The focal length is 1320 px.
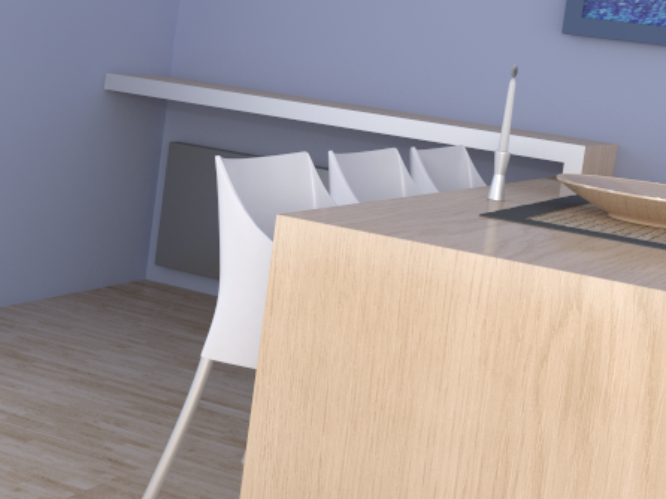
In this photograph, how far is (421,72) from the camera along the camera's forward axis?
192 inches

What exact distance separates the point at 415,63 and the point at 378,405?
259cm

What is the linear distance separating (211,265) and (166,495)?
88.5 inches

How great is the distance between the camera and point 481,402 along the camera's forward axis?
7.91ft

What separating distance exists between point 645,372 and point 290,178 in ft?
3.69

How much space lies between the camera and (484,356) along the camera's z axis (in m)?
2.40

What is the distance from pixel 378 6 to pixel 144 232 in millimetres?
1337

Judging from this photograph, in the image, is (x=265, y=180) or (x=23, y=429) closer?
(x=265, y=180)

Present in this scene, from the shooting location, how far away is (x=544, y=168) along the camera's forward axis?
472 centimetres

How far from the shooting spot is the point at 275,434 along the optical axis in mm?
2592

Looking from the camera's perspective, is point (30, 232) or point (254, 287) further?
point (30, 232)

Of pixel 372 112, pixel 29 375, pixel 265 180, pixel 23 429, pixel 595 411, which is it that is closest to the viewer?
pixel 595 411

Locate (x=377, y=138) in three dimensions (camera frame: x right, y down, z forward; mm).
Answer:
(165, -418, 4972)

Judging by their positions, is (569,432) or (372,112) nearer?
(569,432)

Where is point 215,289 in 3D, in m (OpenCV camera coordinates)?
(-0.47, 0.16, 5.32)

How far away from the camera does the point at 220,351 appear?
281 centimetres

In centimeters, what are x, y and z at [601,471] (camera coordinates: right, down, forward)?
(46, 38, 233)

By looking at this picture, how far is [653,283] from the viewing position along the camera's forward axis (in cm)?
233

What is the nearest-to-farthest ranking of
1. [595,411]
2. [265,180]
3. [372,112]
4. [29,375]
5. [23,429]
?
[595,411] → [265,180] → [23,429] → [29,375] → [372,112]

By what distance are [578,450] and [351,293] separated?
1.62 ft

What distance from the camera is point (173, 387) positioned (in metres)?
3.91

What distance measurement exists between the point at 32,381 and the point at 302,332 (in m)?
1.47

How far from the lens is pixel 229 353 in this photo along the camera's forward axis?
2.80 metres
